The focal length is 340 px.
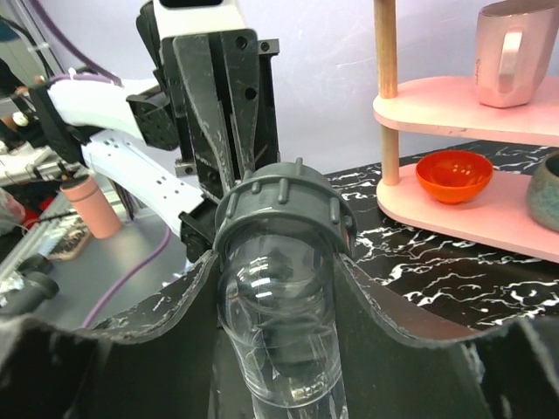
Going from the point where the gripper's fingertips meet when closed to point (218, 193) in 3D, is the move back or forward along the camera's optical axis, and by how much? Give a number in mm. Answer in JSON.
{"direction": "forward", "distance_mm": 76}

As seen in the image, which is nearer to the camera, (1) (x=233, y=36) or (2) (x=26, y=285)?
(1) (x=233, y=36)

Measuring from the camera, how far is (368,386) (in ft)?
0.266

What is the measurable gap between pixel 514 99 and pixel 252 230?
42.8 cm

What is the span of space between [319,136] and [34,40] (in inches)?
22.03

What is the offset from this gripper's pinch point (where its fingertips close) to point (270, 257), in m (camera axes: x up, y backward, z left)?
(0.002, 0.014, 0.003)

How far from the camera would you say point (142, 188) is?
49.1 centimetres

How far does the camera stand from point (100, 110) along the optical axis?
415 millimetres

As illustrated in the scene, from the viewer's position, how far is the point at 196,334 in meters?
0.090

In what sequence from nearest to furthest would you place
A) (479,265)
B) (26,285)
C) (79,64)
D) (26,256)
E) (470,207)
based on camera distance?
(479,265)
(470,207)
(26,285)
(79,64)
(26,256)

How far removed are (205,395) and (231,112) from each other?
0.158 m

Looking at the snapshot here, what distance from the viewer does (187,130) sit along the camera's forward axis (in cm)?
23.0

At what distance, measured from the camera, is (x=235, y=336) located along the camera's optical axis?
0.465 ft

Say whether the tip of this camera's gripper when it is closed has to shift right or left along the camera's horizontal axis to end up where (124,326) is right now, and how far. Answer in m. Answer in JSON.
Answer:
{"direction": "left", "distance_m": 0.031}

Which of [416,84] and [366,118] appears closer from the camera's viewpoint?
[416,84]

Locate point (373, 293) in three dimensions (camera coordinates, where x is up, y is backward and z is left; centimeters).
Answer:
(-2.2, -9.5, -2.5)

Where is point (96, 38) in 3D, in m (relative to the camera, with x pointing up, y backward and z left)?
(0.323, -0.625, 0.345)

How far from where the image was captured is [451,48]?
2.169ft

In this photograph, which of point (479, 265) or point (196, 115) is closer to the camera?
point (196, 115)

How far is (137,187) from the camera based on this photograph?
1.622ft

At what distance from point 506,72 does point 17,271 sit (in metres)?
0.876

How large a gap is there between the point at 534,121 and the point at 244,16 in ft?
1.621

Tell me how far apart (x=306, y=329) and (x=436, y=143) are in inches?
29.05

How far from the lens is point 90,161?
0.507 m

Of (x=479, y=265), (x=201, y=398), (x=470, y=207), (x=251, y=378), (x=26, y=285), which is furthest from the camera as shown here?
(x=26, y=285)

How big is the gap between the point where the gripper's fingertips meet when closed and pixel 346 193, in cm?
56.3

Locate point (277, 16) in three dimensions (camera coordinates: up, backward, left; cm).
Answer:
(36.0, -61.9, 1.0)
